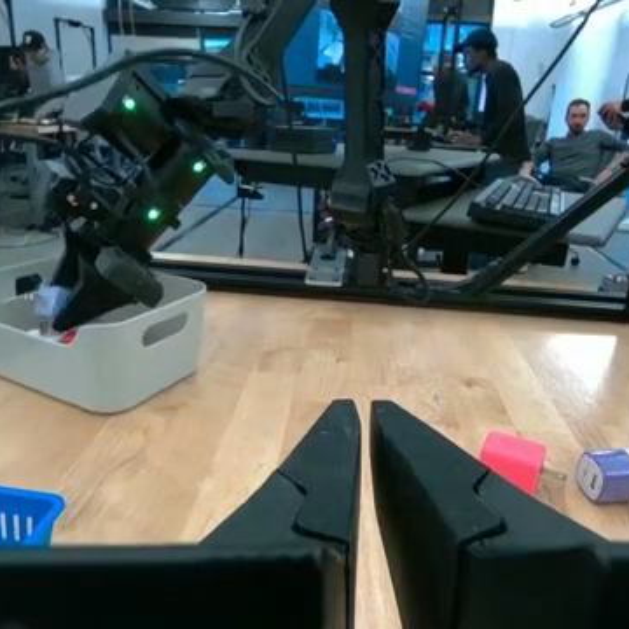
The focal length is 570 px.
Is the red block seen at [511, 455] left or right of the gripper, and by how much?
Right 13.2 cm.
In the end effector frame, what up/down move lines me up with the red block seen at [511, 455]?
Down 17.0 cm.
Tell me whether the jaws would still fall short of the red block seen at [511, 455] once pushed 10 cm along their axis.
Yep.
